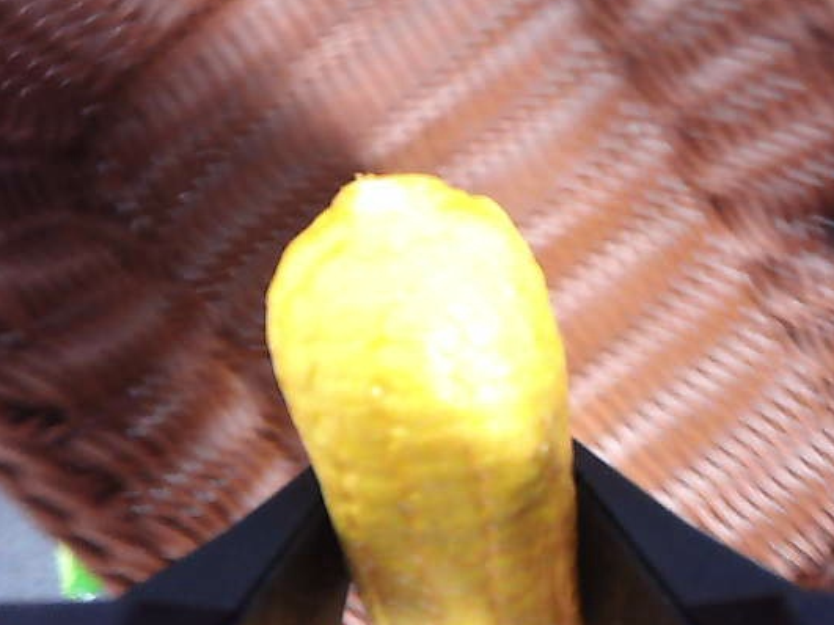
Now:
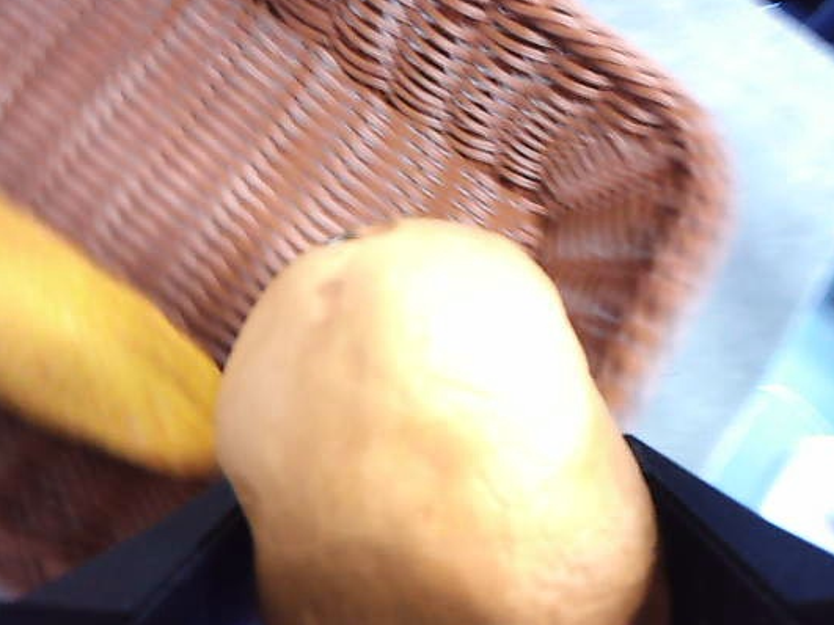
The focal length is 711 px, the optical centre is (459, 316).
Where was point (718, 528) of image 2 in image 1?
on the gripper
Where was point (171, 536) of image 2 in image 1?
on the gripper
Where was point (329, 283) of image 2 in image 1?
moved
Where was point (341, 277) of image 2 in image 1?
moved
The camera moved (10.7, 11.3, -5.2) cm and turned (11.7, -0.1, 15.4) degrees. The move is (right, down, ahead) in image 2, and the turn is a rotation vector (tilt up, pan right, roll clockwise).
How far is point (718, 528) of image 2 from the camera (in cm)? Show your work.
Same point in image 1: it moves with the camera, so can't triangulate
Depth by eye ≈ 10.3 cm
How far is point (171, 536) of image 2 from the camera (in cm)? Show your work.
Same point in image 1: it moves with the camera, so can't triangulate
Depth by eye ≈ 10.0 cm
